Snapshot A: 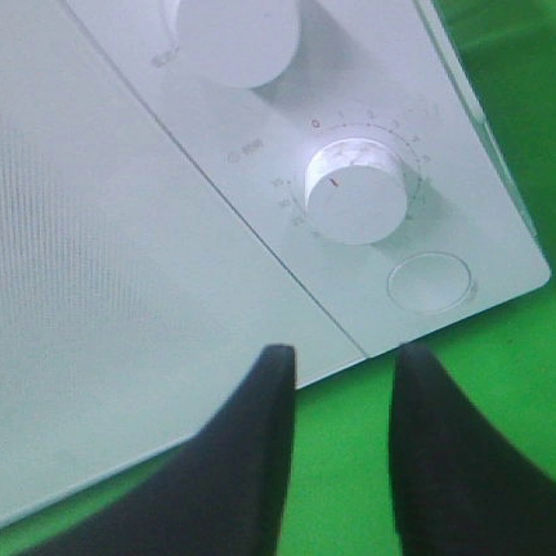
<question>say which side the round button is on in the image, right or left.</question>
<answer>right</answer>
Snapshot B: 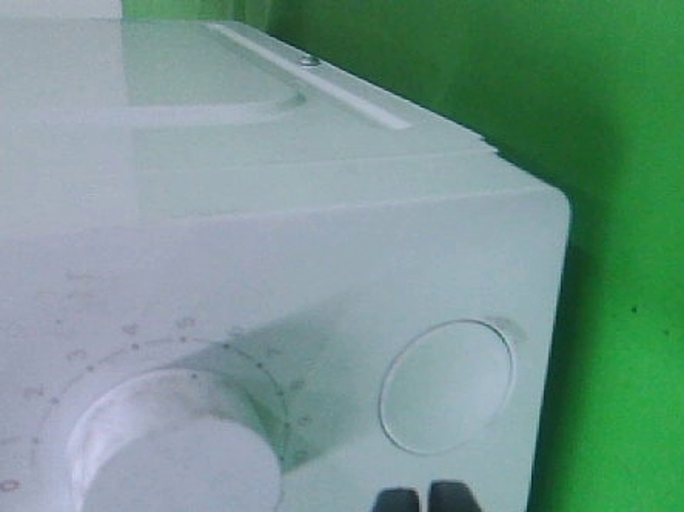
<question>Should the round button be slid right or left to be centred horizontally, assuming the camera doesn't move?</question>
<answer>left</answer>
